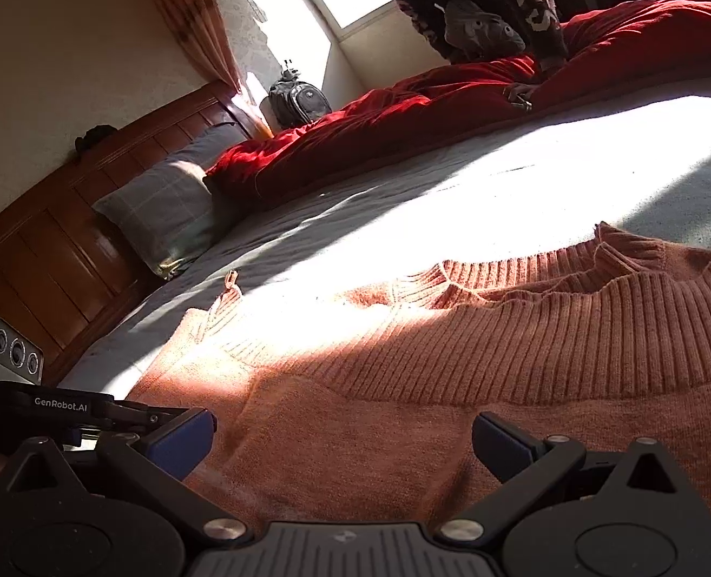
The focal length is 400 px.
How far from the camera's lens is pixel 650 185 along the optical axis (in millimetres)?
276

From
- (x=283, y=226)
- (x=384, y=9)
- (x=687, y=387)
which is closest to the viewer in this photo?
(x=687, y=387)

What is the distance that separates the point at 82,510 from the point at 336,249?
1.651ft

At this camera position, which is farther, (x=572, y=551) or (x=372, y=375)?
(x=372, y=375)

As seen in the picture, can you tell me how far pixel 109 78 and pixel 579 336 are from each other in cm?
175.8

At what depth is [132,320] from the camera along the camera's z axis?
925 millimetres

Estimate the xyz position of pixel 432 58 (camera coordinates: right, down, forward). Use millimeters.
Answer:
(463, -1384, 2110)

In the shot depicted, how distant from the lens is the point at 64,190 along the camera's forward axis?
1060mm

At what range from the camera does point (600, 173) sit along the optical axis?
1.116 feet

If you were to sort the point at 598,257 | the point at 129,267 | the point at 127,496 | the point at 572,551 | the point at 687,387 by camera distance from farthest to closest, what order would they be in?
the point at 129,267
the point at 598,257
the point at 687,387
the point at 127,496
the point at 572,551

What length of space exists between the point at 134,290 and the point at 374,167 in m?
0.867

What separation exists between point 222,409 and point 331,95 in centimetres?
231.5

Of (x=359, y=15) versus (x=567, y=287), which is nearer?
(x=567, y=287)

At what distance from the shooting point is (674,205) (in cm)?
23.9

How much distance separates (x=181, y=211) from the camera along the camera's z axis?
1210 mm

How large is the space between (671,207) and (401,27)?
2406mm

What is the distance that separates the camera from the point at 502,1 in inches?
35.03

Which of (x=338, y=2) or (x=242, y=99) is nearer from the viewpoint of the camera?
(x=242, y=99)

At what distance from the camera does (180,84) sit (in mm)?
1476

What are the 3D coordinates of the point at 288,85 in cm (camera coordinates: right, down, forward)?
(-33.8, -105.4, 187.6)

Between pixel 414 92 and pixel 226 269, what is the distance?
0.593m

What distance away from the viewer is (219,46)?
1491 mm

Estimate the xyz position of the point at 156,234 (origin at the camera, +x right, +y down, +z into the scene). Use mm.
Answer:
(-619, -178, 1150)
